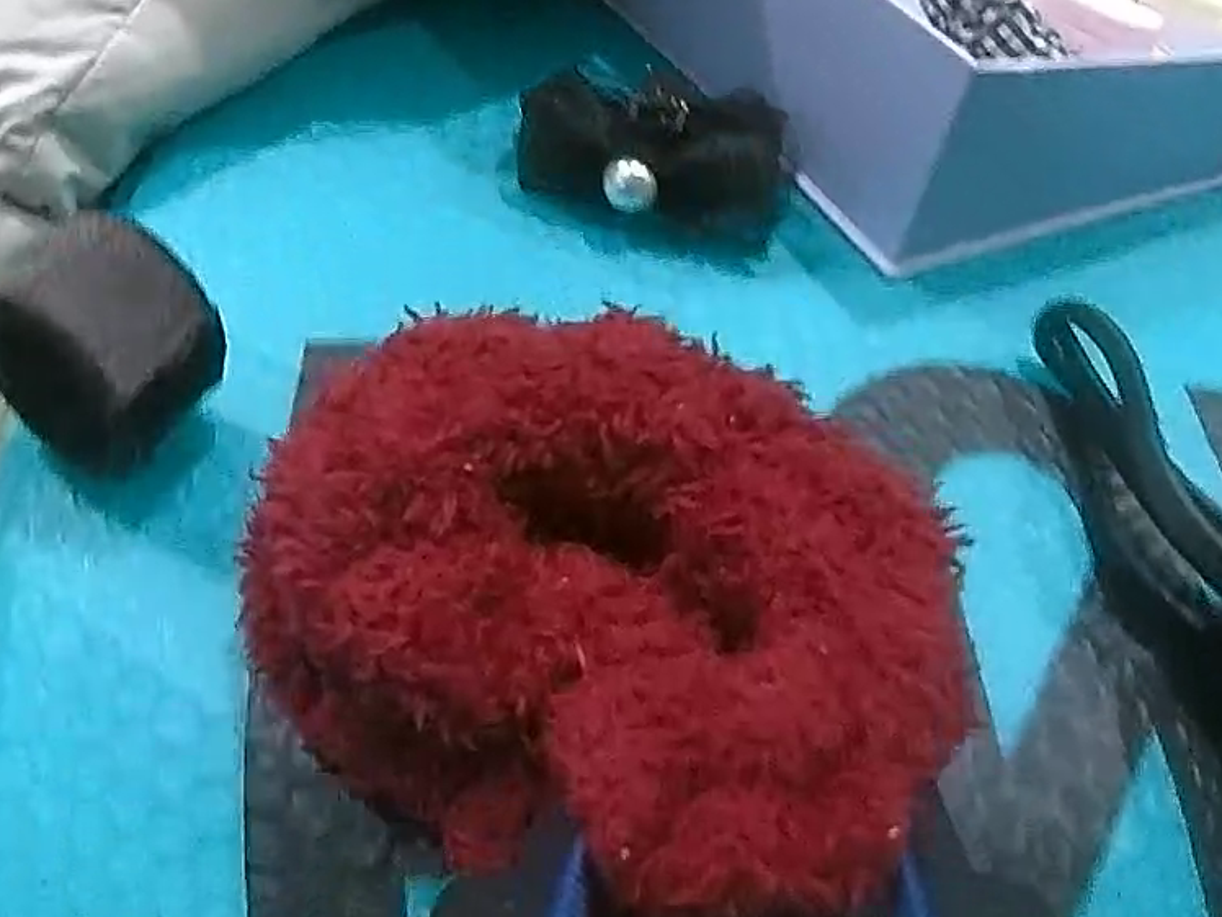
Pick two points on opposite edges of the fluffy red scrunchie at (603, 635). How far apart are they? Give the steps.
Physical size ~ 7.7 cm
Opposite edges: (446, 864), (783, 382)
Size in the image = sqrt((783 - 446)**2 + (864 - 382)**2) = 588 px
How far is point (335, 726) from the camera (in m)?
0.121
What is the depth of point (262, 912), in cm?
12.8
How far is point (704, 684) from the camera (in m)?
0.109
